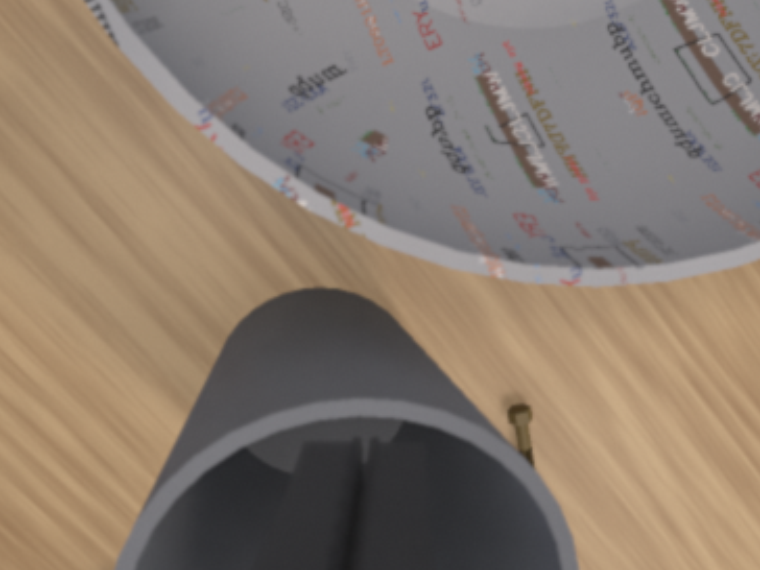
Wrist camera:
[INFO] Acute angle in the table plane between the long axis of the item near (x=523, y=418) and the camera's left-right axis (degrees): 79
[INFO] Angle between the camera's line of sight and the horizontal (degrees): 73
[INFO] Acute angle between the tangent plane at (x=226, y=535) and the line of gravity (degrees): 6
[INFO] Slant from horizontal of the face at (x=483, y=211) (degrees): 69
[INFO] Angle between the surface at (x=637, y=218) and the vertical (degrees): 20
